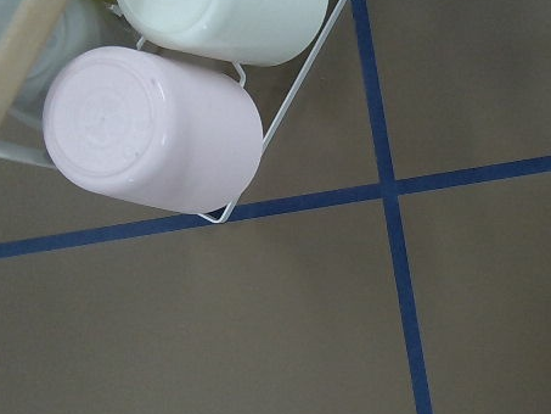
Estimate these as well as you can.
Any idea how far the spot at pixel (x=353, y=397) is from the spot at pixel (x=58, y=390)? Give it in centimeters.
about 19.8 cm
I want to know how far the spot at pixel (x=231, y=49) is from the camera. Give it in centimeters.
about 24.9 cm
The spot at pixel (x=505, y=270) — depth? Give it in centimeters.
about 35.2 cm
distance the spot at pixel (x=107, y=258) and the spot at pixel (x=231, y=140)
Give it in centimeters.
about 17.4 cm
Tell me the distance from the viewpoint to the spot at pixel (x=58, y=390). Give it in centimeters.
about 39.5 cm
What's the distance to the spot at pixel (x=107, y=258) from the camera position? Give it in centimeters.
about 39.1 cm
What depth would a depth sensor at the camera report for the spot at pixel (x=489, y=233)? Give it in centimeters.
about 35.4 cm
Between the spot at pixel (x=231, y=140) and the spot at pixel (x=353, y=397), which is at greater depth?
the spot at pixel (x=353, y=397)
